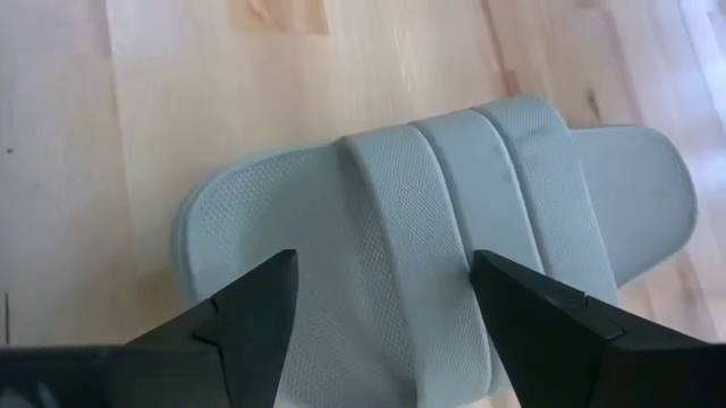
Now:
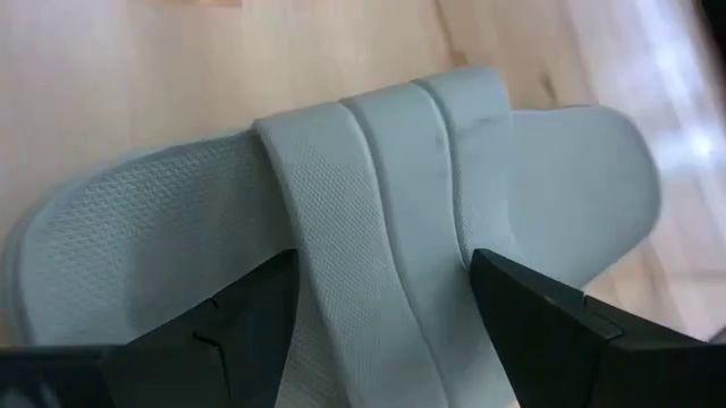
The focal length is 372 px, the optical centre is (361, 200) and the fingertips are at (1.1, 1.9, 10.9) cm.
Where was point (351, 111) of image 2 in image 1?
[421, 133]
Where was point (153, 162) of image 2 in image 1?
[266, 165]
